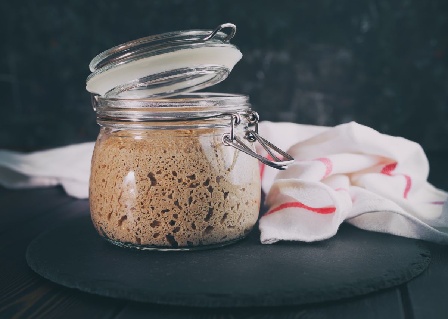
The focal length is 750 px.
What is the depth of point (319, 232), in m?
0.476
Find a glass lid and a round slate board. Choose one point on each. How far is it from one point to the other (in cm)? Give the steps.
Glass lid: pixel (164, 63), depth ≈ 44.6 cm
Round slate board: pixel (227, 269), depth ≈ 42.1 cm
Difference across the image ≈ 12.4 cm
Depth difference = 44.6 - 42.1 = 2.5 cm
Straight-line distance = √(difference across the image² + depth difference²) = √(12.4² + 2.5²) = 12.6 cm
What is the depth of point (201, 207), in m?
0.434
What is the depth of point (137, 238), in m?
0.442
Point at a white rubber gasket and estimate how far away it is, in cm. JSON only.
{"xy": [164, 66], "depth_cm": 44.9}
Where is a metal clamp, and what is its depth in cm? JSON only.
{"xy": [252, 139], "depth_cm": 46.2}
